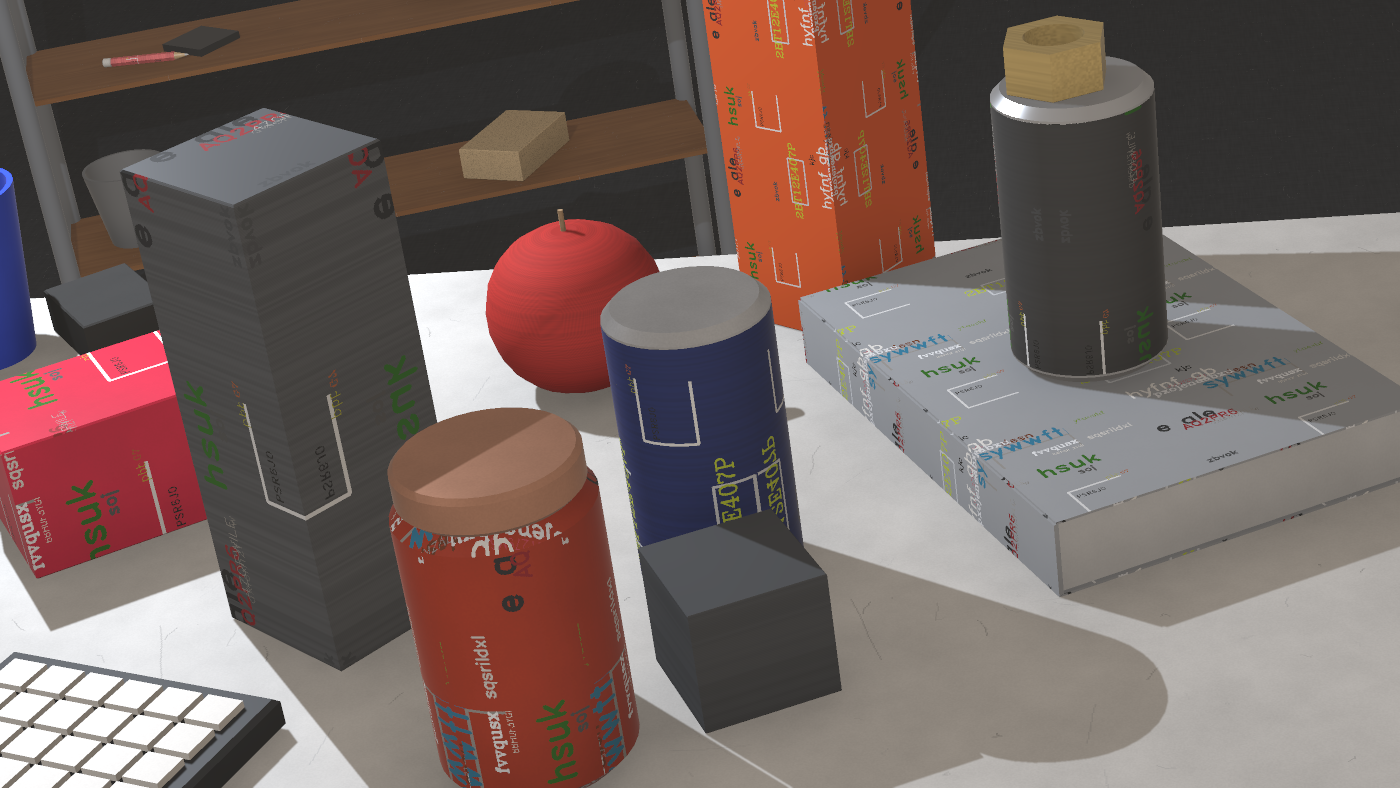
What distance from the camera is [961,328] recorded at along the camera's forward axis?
3.742 ft

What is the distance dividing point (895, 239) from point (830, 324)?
8.3 cm

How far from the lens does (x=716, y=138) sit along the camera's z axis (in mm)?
2622

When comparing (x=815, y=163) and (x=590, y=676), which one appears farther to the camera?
(x=815, y=163)

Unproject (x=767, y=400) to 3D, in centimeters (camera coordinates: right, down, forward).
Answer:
(2.6, 0.2, 99.3)

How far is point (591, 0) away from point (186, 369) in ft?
9.031

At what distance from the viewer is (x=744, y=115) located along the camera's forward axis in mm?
1196

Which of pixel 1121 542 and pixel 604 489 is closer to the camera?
pixel 1121 542

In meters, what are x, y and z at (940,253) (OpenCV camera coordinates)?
(0.119, -0.070, 1.291)

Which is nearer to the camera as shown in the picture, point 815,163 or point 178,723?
point 178,723

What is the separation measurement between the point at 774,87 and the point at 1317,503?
1.028 ft

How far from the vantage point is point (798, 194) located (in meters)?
1.195

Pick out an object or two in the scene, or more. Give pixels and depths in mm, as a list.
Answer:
- jar (512, 600): 881 mm
- nut (1055, 59): 1025 mm

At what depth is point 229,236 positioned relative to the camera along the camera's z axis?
3.081 ft

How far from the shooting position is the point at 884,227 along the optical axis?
121.6cm

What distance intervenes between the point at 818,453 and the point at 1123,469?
160 millimetres

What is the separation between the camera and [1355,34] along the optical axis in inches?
125.84

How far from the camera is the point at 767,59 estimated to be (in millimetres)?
1171
